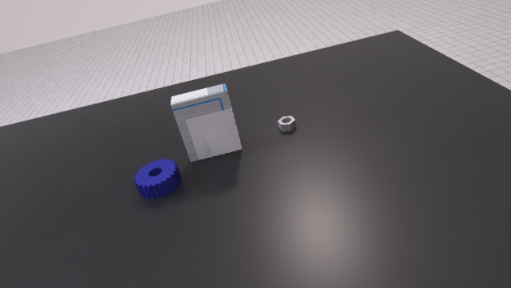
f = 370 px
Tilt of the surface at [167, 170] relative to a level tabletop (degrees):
0 deg
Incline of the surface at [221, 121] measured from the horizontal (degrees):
90 deg
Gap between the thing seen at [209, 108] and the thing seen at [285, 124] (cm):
3.5 cm
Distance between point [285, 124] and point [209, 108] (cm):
6.6 cm
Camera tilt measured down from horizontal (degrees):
33 deg
